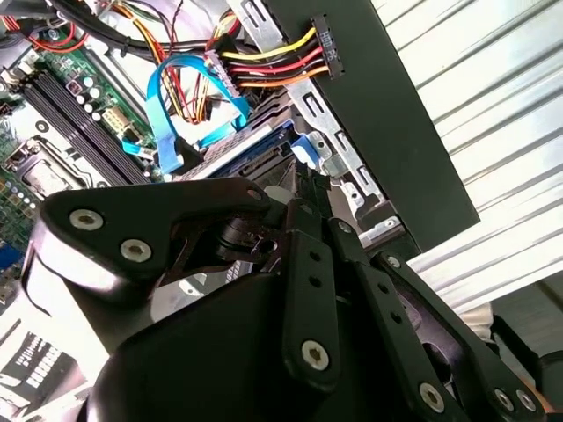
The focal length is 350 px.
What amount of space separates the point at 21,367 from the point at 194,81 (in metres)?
0.341

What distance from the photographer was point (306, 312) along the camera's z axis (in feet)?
0.237

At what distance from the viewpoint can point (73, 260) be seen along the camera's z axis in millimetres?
66

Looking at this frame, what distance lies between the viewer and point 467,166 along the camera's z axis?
362 mm

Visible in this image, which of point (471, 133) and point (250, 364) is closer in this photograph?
point (250, 364)

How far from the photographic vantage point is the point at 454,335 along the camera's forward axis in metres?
0.097

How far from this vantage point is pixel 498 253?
16.08 inches

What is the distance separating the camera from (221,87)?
8.48 inches

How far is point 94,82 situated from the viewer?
1.000ft

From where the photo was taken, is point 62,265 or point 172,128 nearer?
point 62,265

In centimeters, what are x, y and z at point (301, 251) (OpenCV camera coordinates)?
(0.6, 1.1, 9.2)

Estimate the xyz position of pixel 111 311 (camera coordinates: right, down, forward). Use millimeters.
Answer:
(-34, 20, 69)

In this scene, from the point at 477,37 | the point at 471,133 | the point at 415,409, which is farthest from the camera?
the point at 471,133

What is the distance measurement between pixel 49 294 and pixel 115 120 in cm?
28.1

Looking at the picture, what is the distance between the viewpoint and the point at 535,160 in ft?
1.171

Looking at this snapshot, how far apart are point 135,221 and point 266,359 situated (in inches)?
1.63

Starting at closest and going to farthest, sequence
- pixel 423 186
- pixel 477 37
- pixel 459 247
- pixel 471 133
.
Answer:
pixel 423 186, pixel 477 37, pixel 471 133, pixel 459 247

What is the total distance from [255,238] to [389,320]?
0.161 ft

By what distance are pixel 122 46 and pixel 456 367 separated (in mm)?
280

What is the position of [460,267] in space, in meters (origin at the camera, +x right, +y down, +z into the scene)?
(0.219, 0.071, 0.419)

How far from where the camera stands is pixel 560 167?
36.0 cm

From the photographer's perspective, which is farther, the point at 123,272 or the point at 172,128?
the point at 172,128

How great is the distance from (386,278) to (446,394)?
0.118ft
